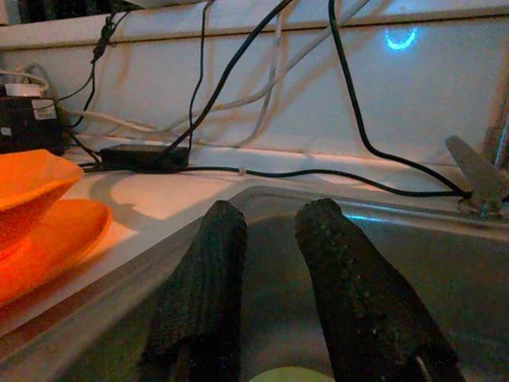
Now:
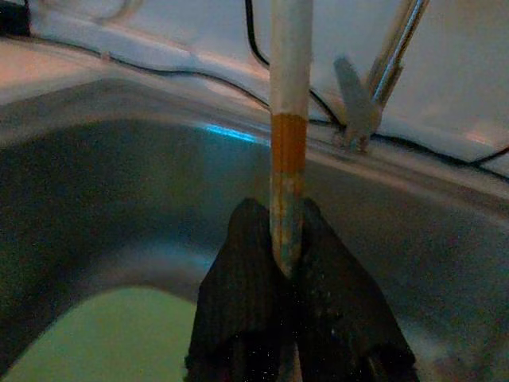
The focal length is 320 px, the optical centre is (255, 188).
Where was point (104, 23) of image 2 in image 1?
[240, 147]
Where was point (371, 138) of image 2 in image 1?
[503, 201]
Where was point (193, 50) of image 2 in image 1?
[310, 153]
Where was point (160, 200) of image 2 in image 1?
[303, 284]
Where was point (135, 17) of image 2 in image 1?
[262, 138]
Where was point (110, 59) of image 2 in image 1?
[247, 172]
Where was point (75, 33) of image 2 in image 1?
[219, 158]
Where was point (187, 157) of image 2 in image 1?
hidden
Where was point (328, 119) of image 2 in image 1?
[449, 189]
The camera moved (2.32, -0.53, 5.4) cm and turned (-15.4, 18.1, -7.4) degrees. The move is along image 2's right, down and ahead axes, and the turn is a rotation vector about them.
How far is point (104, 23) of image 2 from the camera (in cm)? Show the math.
Match in image 1: (240, 147)
Lens distortion: small
Corrected for the turn = (240, 147) rotated by (15.4, -18.1, 7.4) degrees = (140, 38)
Disparity in x = 140 - 104 = 36 px
Pixels from centre = 140 - 255 = -115 px
Depth = (focal length · move right - pixels from centre · move ahead) / disparity = (320 · 2.32 - (-115) · 5.4) / 36 = (742.4 - (-621)) / 36 = 1363.4 / 36 = 37.9 cm
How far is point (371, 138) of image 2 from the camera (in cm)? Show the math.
Match in image 1: (503, 201)
Lens distortion: small
Corrected for the turn = (503, 201) rotated by (15.4, -18.1, 7.4) degrees = (373, 140)
Disparity in x = 373 - 371 = 2 px, too small to triangulate
Depth by eye ≈ 35.4 cm
